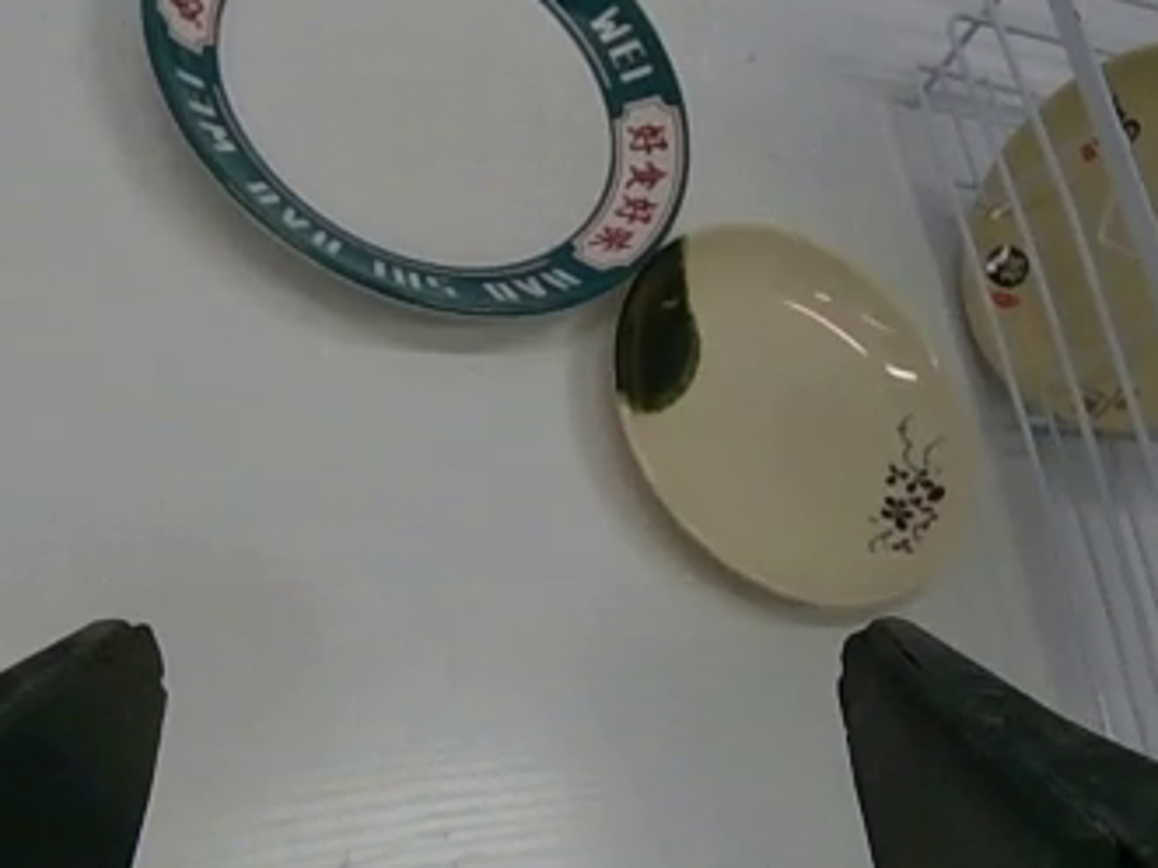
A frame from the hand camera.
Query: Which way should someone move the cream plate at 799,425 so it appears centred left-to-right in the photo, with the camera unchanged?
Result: Left.
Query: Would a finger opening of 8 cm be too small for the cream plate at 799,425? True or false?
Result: True.
